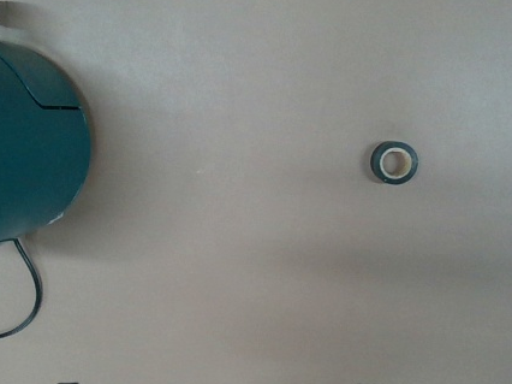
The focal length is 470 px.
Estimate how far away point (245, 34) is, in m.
0.549
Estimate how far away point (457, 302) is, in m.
0.621
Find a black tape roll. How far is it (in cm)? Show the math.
Location: (408, 167)
Edges: (370, 162), (417, 162)
Size in pixels = 417 - 370 = 47 px
Actual size ≈ 5.7 cm
Distance from the camera = focal length * actual size / size in pixels = 470 * 5.7 / 47 = 57.0 cm
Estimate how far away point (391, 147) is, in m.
0.567
